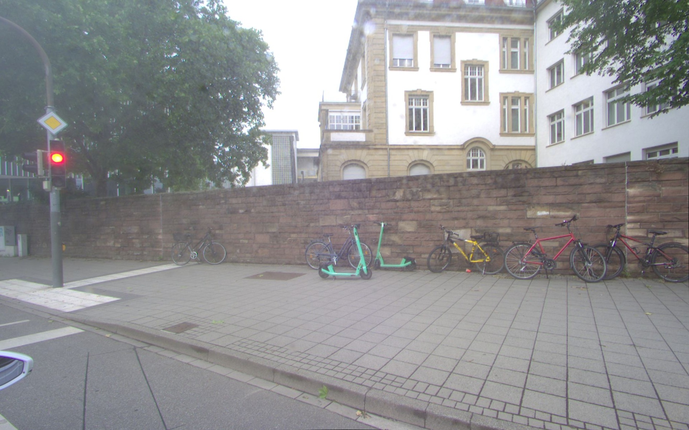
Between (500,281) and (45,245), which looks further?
(45,245)

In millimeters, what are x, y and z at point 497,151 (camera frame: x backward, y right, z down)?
(-24908, 10787, -4803)

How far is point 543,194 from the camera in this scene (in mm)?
7591

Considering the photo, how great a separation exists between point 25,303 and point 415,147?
21.6 meters

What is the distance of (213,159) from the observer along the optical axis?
1941 centimetres

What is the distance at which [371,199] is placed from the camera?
9091 millimetres

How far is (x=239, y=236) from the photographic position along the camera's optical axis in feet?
35.5

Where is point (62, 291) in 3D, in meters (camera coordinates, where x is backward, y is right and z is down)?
(-7.92, -6.34, 1.51)

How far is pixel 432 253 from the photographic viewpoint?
311 inches

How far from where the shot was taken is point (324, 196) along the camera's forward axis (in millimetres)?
9641

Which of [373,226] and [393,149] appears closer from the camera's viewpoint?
[373,226]

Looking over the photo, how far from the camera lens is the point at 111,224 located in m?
13.4

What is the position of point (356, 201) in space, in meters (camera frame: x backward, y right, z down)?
(-9.29, 0.30, -0.50)

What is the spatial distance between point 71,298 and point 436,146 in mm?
21874

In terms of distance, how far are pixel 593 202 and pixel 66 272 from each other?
13.8 m

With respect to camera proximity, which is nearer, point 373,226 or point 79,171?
point 373,226

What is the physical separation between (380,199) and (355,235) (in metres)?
1.78

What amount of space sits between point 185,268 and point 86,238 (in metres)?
6.89

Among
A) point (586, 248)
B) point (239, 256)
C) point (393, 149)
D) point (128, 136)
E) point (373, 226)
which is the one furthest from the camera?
point (393, 149)

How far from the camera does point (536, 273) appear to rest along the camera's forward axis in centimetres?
704

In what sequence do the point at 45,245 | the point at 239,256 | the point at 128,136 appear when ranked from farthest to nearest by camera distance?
the point at 128,136
the point at 45,245
the point at 239,256

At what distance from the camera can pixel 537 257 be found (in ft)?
23.2

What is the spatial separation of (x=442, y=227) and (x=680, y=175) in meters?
4.51
